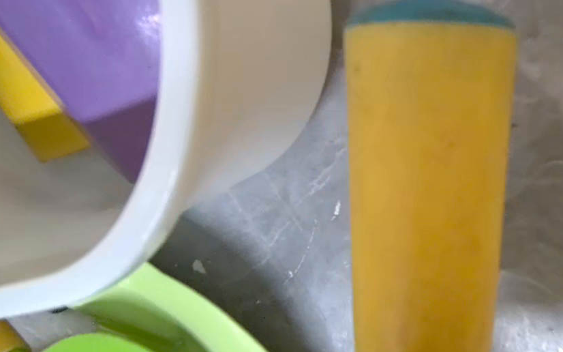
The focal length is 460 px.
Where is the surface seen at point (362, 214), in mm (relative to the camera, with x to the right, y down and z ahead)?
(12, 5, 63)

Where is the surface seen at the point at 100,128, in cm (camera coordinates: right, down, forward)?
(-4.6, -1.2, 14.5)

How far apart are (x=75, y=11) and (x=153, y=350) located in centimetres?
10.5

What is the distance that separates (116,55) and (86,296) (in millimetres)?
60

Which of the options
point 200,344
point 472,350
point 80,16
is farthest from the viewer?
point 200,344

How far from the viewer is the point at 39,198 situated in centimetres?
17.3

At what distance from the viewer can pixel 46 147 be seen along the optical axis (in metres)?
0.17

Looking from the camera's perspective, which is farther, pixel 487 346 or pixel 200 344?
pixel 200 344

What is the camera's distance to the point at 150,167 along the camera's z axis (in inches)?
2.90

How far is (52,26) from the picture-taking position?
0.426 ft

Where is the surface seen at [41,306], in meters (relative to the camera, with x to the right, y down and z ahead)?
(-0.041, 0.022, 0.097)

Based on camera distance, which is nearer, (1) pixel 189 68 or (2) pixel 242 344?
(1) pixel 189 68

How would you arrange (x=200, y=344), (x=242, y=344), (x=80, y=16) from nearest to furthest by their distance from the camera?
1. (x=80, y=16)
2. (x=242, y=344)
3. (x=200, y=344)

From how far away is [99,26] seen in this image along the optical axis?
125 mm

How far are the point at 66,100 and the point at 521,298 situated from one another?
131 millimetres

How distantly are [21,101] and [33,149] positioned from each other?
0.62 inches

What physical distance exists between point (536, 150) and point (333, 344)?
0.08 meters

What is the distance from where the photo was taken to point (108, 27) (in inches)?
4.89

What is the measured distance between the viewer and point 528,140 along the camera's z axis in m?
0.10

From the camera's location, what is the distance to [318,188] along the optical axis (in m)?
0.14

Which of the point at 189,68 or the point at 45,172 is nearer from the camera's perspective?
the point at 189,68

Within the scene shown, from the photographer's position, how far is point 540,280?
4.23 inches

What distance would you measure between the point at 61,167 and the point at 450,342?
153 millimetres
